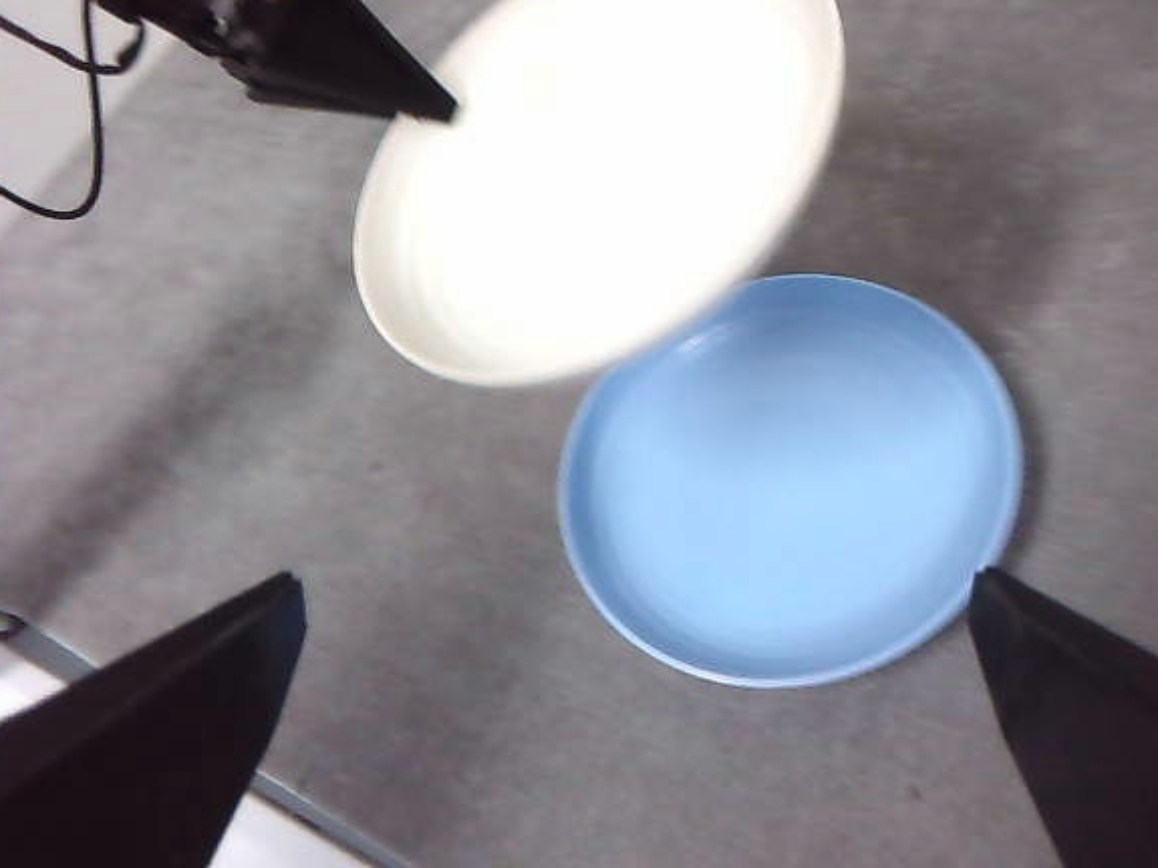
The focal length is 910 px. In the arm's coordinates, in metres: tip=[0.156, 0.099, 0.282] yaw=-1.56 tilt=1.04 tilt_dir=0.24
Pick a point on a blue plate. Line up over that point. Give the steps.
Blue plate: at (788, 486)
Spot straight below the gripper: below the image
Gap right in the image ≈ -0.022 m
Gap up in the image ≈ 0.158 m
Image right, in the arm's axes = (cos(yaw), sin(yaw)) = (cos(-1.56), sin(-1.56)) = (0.011, -1.000)
Image up, in the arm's axes = (-sin(yaw), cos(yaw)) = (1.000, 0.011)
Move = gap right * image right + gap up * image up = -0.022 * (0.011, -1.000) + 0.158 * (1.000, 0.011) = (0.158, 0.024) m
Goal = tip + move = (0.156, 0.099) + (0.158, 0.024) = (0.314, 0.123) m
Distance to move = sqrt(0.158^2 + 0.024^2) = 0.160 m
Already lined up (within 0.02 m)? 0.160 >= 0.02, so no
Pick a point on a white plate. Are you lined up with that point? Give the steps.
White plate: at (649, 91)
Spot straight below the gripper: below the image
Gap right in the image ≈ -0.035 m
Gap up in the image ≈ 0.260 m
Image right, in the arm's axes = (cos(yaw), sin(yaw)) = (cos(-1.56), sin(-1.56)) = (0.011, -1.000)
Image up, in the arm's axes = (-sin(yaw), cos(yaw)) = (1.000, 0.011)
Move = gap right * image right + gap up * image up = -0.035 * (0.011, -1.000) + 0.260 * (1.000, 0.011) = (0.260, 0.038) m
Goal = tip + move = (0.156, 0.099) + (0.260, 0.038) = (0.416, 0.137) m
Distance to move = sqrt(0.260^2 + 0.038^2) = 0.263 m
Lined up (within 0.02 m)? 0.263 >= 0.02, so no
